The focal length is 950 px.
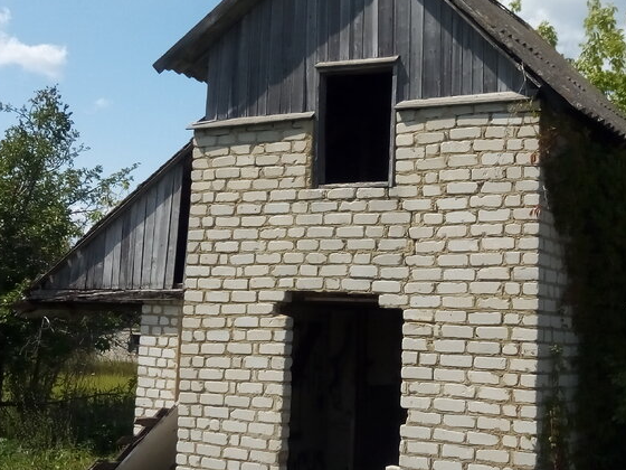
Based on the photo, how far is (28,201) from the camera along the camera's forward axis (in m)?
16.7

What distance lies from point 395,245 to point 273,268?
136 cm

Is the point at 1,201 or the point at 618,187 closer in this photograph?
the point at 618,187

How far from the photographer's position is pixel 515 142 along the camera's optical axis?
8561mm

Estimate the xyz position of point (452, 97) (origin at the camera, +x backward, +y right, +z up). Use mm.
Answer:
(-8862, 1307, 1289)

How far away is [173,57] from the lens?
33.8ft

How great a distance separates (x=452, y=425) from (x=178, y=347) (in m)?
4.48

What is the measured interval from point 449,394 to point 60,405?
8.97 m

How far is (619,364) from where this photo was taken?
9043mm

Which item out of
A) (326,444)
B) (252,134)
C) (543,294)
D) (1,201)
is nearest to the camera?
(543,294)

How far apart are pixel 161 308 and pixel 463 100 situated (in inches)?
205

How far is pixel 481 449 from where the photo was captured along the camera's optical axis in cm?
841

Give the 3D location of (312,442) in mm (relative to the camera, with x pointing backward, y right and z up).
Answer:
(-11759, -6, -2503)

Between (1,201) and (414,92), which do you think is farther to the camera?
(1,201)

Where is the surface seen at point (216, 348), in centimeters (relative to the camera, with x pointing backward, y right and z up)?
(-996, -100, -116)

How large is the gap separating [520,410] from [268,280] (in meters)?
2.83

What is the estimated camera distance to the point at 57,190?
1722 centimetres

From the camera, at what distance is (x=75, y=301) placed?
1276cm

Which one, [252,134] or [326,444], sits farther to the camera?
[326,444]

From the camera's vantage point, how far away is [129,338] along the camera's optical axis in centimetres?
1732

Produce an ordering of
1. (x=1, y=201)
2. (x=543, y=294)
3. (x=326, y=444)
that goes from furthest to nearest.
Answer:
(x=1, y=201) → (x=326, y=444) → (x=543, y=294)

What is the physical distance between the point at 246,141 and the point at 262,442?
3.06 m

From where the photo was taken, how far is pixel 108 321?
54.3 feet
